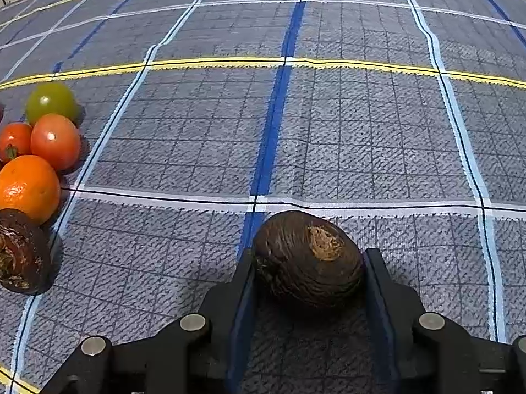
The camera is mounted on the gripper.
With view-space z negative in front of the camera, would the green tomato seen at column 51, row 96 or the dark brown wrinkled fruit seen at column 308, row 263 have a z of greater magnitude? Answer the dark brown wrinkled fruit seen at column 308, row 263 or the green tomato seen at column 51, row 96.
The green tomato

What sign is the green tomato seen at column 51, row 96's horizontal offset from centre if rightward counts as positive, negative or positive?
Negative

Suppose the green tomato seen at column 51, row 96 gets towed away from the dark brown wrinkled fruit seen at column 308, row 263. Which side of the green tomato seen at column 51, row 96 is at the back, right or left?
Right

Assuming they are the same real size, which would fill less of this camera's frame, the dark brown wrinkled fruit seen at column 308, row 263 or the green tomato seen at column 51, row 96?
The green tomato

